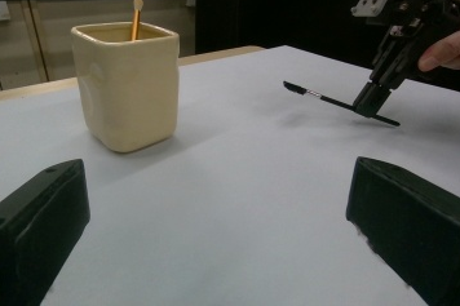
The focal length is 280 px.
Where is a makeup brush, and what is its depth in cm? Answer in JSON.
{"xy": [137, 9], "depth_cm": 29.4}
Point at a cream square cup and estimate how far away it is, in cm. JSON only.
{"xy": [125, 69], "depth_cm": 23.3}
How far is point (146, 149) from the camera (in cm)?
29.8
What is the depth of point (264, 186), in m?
0.257
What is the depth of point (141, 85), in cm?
25.0
